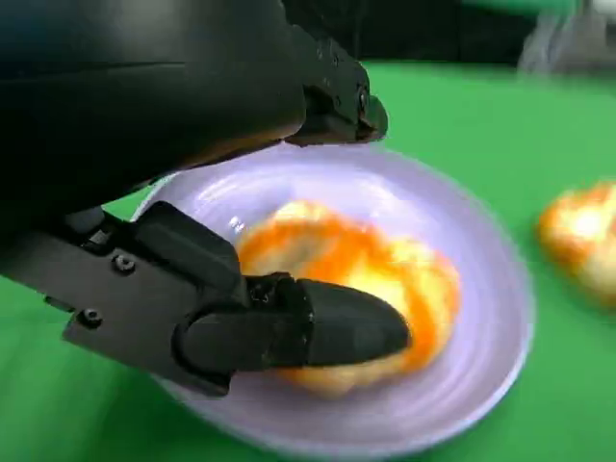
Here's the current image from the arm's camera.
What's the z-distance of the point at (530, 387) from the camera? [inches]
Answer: 6.5 inches
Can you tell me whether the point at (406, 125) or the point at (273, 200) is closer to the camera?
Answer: the point at (273, 200)
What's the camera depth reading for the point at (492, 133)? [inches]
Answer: 13.9 inches
